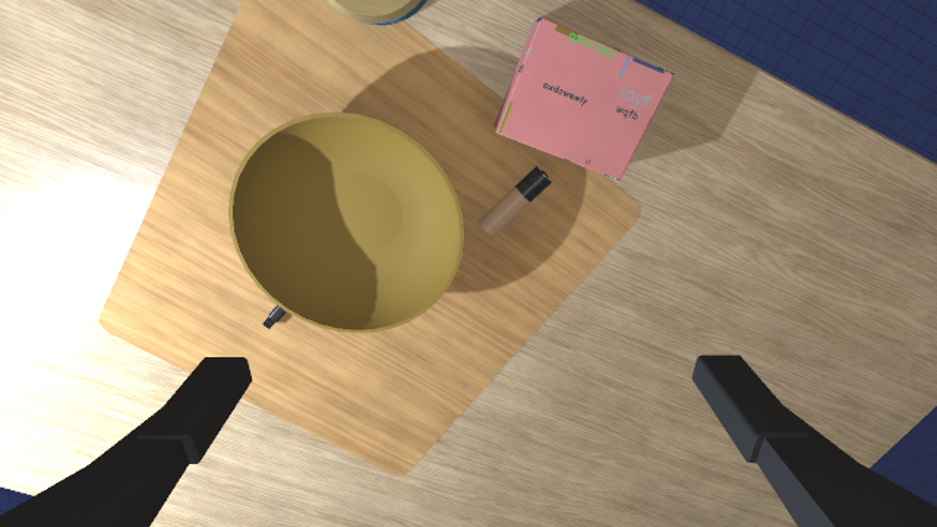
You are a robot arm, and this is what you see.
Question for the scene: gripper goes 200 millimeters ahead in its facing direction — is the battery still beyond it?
yes
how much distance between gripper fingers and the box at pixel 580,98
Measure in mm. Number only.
264
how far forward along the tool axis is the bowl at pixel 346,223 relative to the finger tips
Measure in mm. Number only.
281
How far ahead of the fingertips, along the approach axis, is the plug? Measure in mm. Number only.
272
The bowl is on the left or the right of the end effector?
left
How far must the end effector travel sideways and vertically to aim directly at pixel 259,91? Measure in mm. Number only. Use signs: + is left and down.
[+160, -37]
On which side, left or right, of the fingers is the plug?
left
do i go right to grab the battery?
yes
